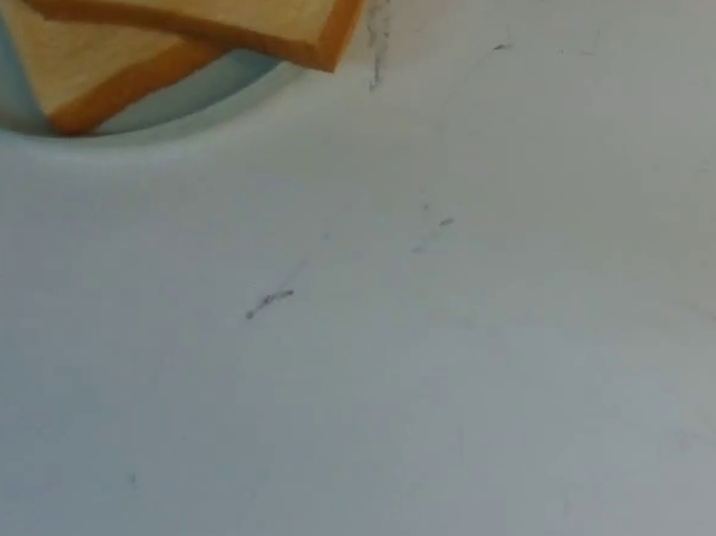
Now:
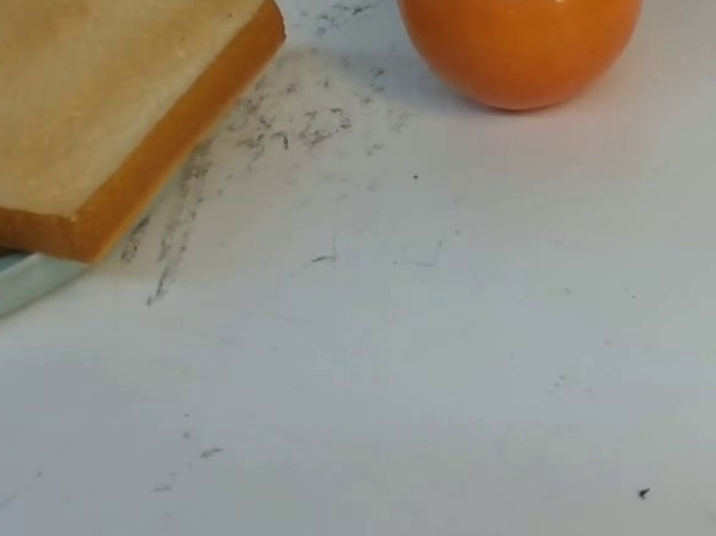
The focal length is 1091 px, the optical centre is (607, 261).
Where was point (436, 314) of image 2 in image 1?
[600, 103]
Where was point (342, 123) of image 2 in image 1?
out of view
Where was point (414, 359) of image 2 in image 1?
[586, 145]
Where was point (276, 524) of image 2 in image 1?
[501, 284]
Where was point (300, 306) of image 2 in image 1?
[489, 94]
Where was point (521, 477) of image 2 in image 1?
[677, 250]
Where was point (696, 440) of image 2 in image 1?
out of view
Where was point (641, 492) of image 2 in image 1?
out of view
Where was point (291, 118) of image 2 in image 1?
out of view
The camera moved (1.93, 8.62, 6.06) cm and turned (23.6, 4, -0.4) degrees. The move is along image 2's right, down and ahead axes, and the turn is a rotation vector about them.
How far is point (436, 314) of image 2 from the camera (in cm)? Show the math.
In image 1: (600, 103)
Lens distortion: small
Without the rotation = (600, 103) rotated by (-23.6, -4, 0.4) degrees = (521, 561)
Disparity in y = 561 - 314 = 247 px
Pixels from centre = 561 - 261 = 300 px
Depth = (focal length * move down - pixels from centre * move ahead) / disparity = (1091 * 8.62 - 300 * 6.06) / 247 = (9404.42 - 1818) / 247 = 7586.42 / 247 = 30.7 cm
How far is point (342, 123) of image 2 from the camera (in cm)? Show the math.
In image 1: out of view, so can't triangulate
Depth by eye ≈ 37.9 cm
